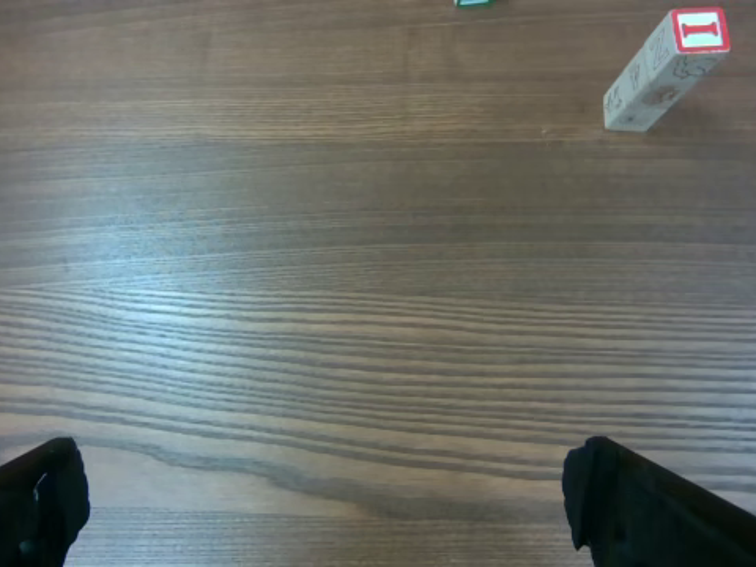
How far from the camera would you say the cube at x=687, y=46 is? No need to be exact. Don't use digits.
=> Eleven inches
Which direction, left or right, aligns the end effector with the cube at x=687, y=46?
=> Right
